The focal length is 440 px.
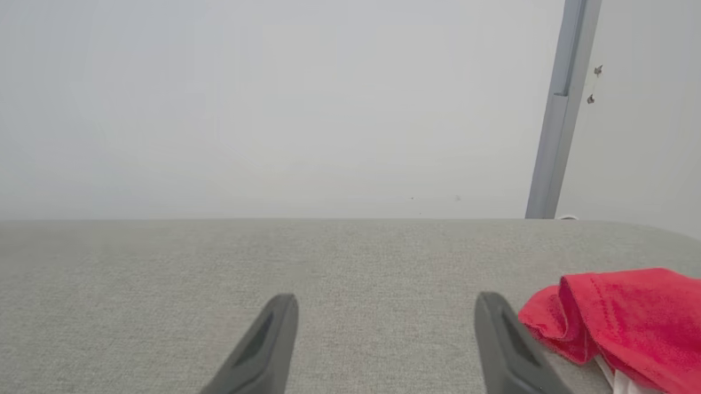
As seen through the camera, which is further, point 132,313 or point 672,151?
point 672,151

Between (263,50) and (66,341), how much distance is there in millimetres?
399

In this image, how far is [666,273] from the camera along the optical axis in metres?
0.228

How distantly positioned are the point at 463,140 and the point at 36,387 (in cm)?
53.0

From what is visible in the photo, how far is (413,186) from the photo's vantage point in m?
0.639

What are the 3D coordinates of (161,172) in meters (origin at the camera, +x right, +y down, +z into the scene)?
(-0.262, -0.033, 0.630)

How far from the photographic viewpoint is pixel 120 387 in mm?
246

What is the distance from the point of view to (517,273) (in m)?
0.343

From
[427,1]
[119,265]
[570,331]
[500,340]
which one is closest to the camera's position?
[500,340]

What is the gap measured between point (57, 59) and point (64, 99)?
5.0 centimetres

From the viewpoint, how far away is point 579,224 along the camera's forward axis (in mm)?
446

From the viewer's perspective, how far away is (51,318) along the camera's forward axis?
30.6cm

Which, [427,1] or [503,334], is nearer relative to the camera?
[503,334]

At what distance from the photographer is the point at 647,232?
1.421 feet

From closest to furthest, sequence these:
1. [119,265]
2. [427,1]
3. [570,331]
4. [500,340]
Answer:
[500,340]
[570,331]
[119,265]
[427,1]

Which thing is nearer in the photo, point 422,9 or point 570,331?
point 570,331

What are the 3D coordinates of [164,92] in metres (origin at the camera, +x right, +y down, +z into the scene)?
(-0.237, -0.132, 0.584)

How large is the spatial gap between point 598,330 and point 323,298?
179mm

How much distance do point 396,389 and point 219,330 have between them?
122 millimetres

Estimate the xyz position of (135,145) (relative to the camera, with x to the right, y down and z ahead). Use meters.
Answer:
(-0.290, -0.069, 0.613)

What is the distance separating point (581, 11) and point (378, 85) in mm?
281

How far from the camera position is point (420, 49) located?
0.561 meters

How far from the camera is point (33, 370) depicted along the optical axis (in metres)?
0.261
